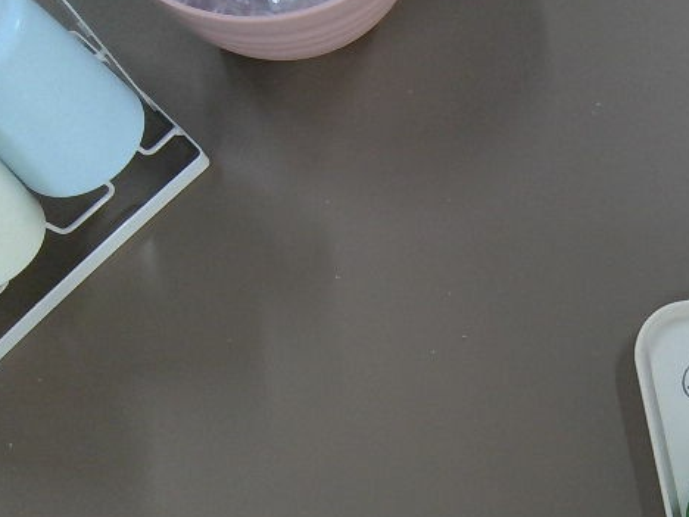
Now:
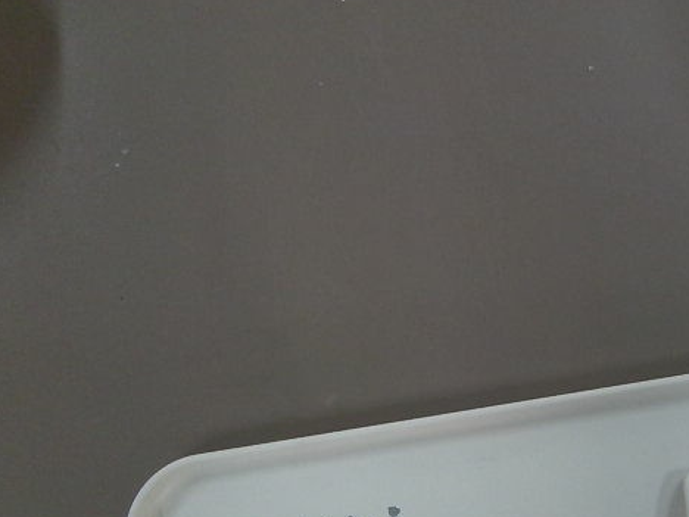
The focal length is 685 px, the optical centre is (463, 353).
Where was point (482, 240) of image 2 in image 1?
out of view
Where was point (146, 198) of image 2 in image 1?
[615, 134]
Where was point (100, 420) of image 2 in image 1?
[597, 283]
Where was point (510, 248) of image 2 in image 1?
out of view
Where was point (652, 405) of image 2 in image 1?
out of view
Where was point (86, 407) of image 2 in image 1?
[586, 274]
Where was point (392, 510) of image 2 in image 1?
out of view
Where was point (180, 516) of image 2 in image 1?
[659, 348]
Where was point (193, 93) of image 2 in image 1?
[641, 64]
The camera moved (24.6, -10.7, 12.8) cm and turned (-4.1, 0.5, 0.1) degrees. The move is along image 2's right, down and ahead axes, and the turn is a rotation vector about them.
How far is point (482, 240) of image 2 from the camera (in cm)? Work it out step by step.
In image 1: out of view, so can't triangulate
Estimated depth ≈ 32.2 cm
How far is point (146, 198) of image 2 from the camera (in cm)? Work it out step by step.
In image 1: (615, 134)
Lens distortion: small
Corrected for the turn = (615, 134) rotated by (4.1, -0.5, -0.1) degrees = (612, 79)
Disparity in x = 612 - 146 = 466 px
Pixels from centre = 612 - 463 = 149 px
Depth = (focal length * move right - pixels from centre * move ahead) / disparity = (685 * 24.6 - 149 * 12.8) / 466 = (16851 - 1907.2) / 466 = 14943.8 / 466 = 32.1 cm
